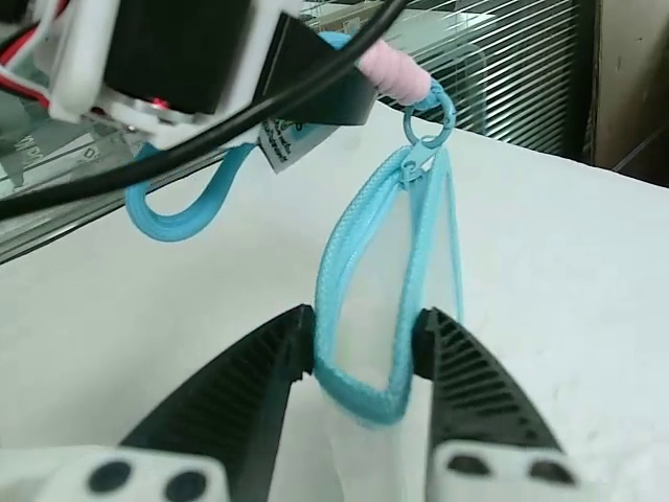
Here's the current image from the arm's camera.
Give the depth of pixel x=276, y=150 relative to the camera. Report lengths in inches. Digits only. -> 6.8
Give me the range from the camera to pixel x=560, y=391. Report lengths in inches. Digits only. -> 12.3
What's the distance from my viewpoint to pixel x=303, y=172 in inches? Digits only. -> 22.5
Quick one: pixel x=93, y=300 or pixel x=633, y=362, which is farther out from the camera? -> pixel x=93, y=300
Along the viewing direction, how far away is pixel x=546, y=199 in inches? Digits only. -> 18.1
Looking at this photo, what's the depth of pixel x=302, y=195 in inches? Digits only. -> 21.0
